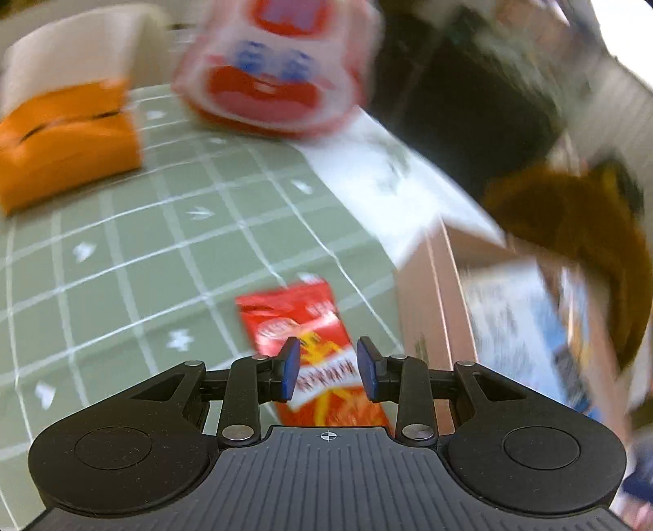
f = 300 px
For the log: distance between the surface at (253, 70) and the pink cardboard box near (433, 294)?
Around 25.8 centimetres, point to point.
For the log: distance between the surface at (213, 135) and the red snack packet near (314, 347)?
Around 24.6 centimetres, point to point.
For the log: distance between the surface at (514, 372) and the surface at (246, 193)?
Around 24.1 centimetres, point to point.
For the log: distance between the surface at (76, 159) and the surface at (320, 318)?
Around 23.6 centimetres, point to point.
Could you estimate how far the red snack packet near (314, 347) is from the camera?
Looks like 17.8 centimetres.
The pink cardboard box near (433, 294) or the surface at (246, 193): which one is farther away from the camera?
The surface at (246, 193) is further.
How far from the camera would you say the surface at (320, 318) is?
I'd say 19.1 centimetres.
ok so the surface at (76, 159) and the surface at (253, 70), which one is further away from the camera in this shot
That would be the surface at (253, 70).
